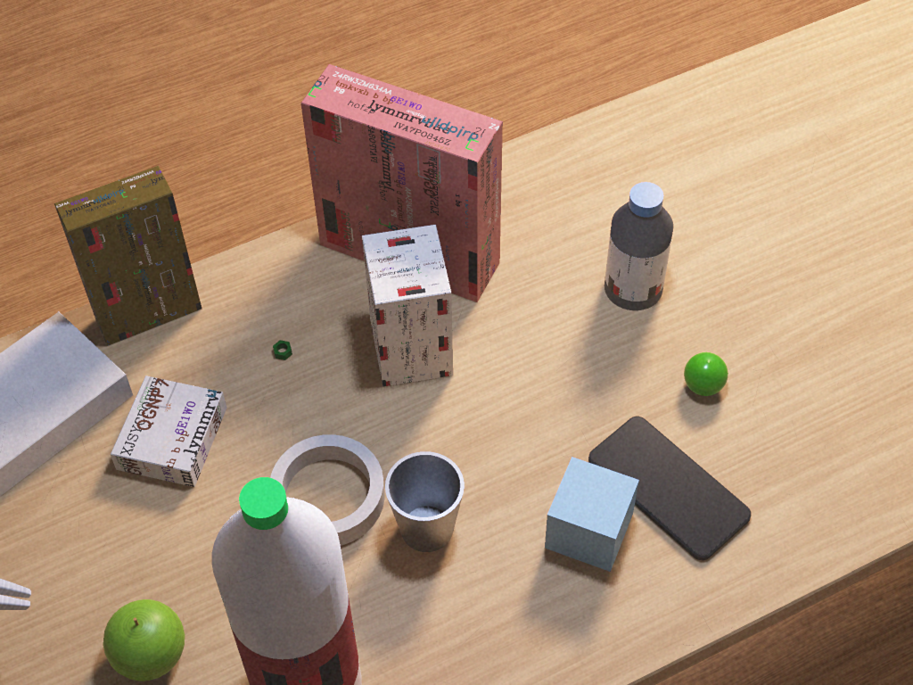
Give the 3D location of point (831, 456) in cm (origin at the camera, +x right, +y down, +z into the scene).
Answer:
(33.4, 10.1, 132.4)

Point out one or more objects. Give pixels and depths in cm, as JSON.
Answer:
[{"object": "bottle", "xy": [638, 249], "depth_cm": 134.3}]

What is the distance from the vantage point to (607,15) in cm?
276.2

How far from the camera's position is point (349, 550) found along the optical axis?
127.6 centimetres

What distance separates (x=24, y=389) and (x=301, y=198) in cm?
122.3

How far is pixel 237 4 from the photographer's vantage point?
109.92 inches

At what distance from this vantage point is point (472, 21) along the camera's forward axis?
275.7 centimetres

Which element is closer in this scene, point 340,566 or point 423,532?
point 340,566

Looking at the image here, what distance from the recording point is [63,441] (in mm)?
1331

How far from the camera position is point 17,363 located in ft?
4.423

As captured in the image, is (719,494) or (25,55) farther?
(25,55)

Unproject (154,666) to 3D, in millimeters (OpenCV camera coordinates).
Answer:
(-238, 256, 1175)

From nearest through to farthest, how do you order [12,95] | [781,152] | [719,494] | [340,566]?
[340,566] → [719,494] → [781,152] → [12,95]

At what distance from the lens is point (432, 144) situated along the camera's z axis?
4.183ft

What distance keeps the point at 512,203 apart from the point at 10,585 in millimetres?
626

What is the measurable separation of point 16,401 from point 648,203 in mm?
589

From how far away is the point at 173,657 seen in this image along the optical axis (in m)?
1.184

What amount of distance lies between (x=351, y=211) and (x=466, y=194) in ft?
0.476
